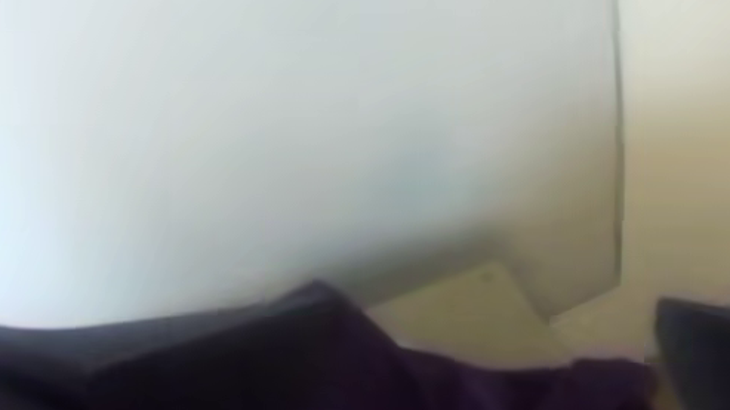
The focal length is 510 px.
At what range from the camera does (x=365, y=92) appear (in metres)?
0.597

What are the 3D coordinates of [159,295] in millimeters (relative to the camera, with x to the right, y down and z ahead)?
(-308, 130, 697)

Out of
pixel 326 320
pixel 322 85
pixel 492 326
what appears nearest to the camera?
pixel 326 320

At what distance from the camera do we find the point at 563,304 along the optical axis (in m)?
0.900

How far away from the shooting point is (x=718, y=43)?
0.608 meters

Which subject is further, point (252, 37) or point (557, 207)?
point (557, 207)

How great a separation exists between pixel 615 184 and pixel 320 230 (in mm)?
476

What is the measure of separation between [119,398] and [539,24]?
63.7 centimetres

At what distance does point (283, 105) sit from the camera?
1.923 feet

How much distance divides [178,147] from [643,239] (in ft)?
2.513

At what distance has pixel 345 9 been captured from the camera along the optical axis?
537 mm

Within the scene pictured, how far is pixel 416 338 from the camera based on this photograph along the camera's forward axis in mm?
512

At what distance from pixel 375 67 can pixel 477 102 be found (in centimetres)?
14.6

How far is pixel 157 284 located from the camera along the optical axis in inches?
27.06

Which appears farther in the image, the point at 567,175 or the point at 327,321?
the point at 567,175

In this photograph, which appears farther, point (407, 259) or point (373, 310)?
point (407, 259)

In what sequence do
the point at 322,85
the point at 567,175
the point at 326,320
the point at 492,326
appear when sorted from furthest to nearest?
1. the point at 567,175
2. the point at 322,85
3. the point at 492,326
4. the point at 326,320

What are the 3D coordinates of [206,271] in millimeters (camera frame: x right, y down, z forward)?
(-227, 93, 693)

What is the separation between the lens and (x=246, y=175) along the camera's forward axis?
0.627m

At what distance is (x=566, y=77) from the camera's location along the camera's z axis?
0.634m

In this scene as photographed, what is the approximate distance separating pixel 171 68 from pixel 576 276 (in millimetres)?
744

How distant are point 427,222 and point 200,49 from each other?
389 millimetres

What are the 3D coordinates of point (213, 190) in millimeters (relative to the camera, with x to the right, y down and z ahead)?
(-193, -17, 627)
